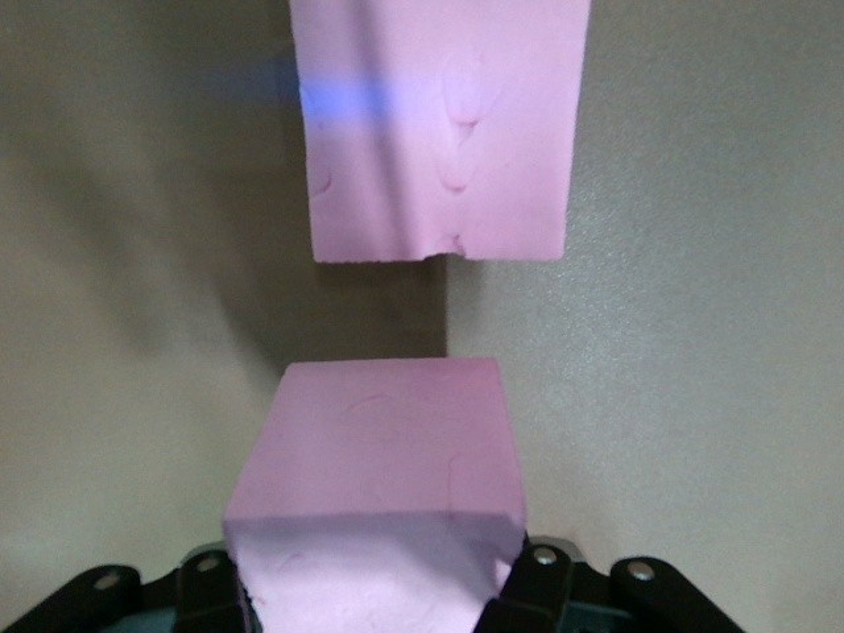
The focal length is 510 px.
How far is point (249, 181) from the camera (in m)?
0.173
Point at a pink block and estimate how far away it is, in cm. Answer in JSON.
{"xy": [441, 102], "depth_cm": 10.7}
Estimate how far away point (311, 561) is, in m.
0.114
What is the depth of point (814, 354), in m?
0.197
